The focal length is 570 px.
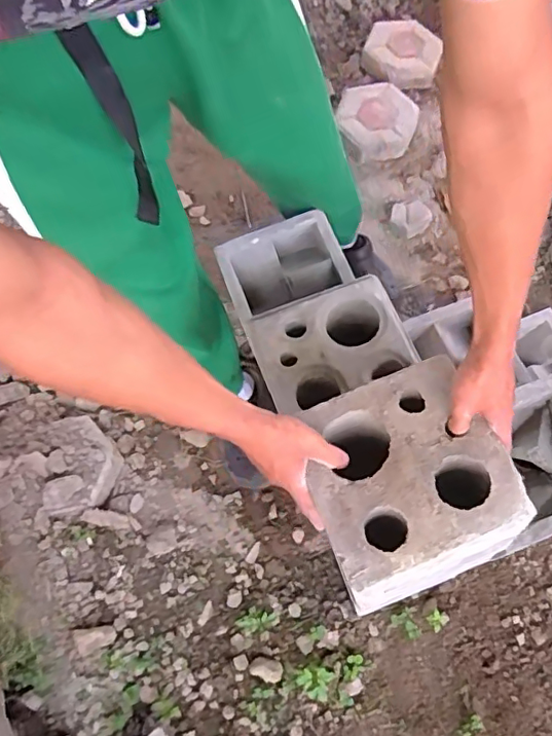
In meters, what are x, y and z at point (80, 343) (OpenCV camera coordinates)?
(-0.127, -0.016, 0.390)

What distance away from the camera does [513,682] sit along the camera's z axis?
3.107 feet

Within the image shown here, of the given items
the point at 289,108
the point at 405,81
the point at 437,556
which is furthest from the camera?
the point at 405,81

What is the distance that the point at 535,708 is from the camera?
0.918 meters

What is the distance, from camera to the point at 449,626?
1012 mm

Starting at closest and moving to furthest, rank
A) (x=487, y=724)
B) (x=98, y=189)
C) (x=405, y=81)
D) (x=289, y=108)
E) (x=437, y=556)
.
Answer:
(x=437, y=556) < (x=98, y=189) < (x=289, y=108) < (x=487, y=724) < (x=405, y=81)

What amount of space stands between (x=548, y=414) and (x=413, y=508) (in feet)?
1.214

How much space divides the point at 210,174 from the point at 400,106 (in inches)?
19.98

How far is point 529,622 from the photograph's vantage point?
99.4cm

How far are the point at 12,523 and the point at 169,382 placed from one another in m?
0.818

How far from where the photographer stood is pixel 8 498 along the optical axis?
1.122 m

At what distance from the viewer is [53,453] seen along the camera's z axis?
3.812 feet

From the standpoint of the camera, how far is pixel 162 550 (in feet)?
3.642

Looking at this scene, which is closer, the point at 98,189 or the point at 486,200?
the point at 486,200

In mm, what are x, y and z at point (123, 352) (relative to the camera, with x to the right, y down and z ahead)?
(-106, -11, 419)

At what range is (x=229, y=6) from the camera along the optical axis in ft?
1.860

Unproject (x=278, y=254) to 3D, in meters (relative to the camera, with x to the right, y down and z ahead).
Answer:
(0.007, -0.190, 0.963)

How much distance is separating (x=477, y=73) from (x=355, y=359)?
0.450 meters

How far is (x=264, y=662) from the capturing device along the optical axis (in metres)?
1.015

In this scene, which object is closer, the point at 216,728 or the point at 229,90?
the point at 229,90

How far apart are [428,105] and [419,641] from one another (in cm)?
126.9

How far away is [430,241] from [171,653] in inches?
40.47

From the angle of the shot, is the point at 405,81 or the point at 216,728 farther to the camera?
the point at 405,81
